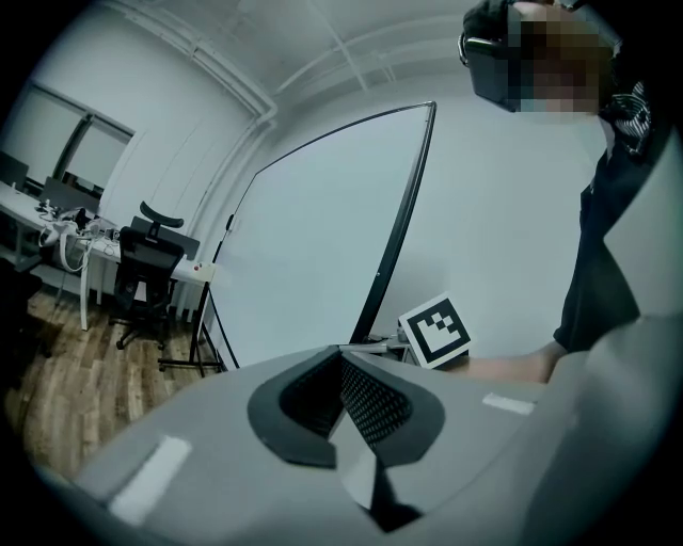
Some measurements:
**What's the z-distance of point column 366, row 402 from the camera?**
7.4 centimeters.

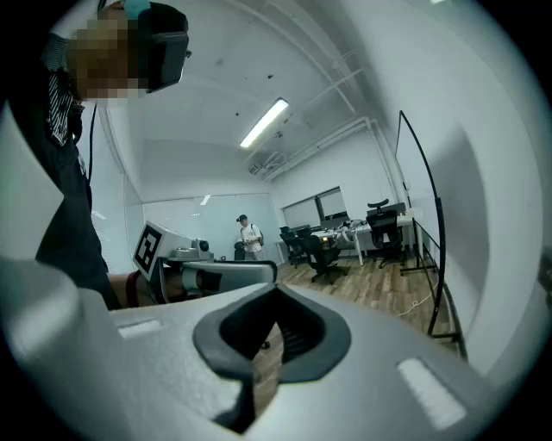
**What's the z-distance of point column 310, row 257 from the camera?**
206.2 centimeters.

